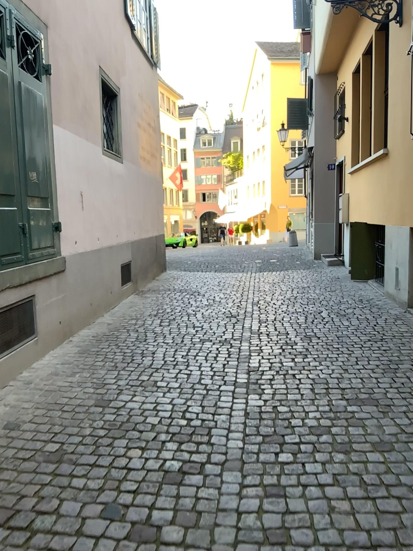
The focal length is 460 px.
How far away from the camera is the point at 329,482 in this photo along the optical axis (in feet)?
7.12

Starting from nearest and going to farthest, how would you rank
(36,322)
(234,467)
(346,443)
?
(234,467), (346,443), (36,322)

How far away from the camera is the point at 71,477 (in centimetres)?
227

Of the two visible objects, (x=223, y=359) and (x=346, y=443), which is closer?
(x=346, y=443)

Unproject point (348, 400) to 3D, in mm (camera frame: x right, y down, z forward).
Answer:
(965, 883, 3102)

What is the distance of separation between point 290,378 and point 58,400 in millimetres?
1737

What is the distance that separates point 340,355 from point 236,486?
2165mm

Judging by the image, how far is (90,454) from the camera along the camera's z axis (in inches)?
98.3

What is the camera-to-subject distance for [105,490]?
7.10 feet

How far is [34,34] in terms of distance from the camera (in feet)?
13.8

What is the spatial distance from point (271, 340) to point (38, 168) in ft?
9.06

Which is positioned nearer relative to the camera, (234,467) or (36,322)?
(234,467)

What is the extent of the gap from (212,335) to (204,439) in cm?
227

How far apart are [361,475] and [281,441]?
0.50m

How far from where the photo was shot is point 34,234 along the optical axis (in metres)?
3.97

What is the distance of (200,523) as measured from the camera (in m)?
1.94

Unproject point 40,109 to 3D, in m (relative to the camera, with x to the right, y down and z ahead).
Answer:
(-1.52, -1.48, 4.25)

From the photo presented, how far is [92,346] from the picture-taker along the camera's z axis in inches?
178

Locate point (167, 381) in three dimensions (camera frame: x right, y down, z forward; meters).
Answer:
(-0.30, 0.88, 3.61)

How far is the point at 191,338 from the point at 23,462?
2584 mm

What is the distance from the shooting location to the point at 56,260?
443 cm

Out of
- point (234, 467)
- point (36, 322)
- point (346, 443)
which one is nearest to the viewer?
point (234, 467)
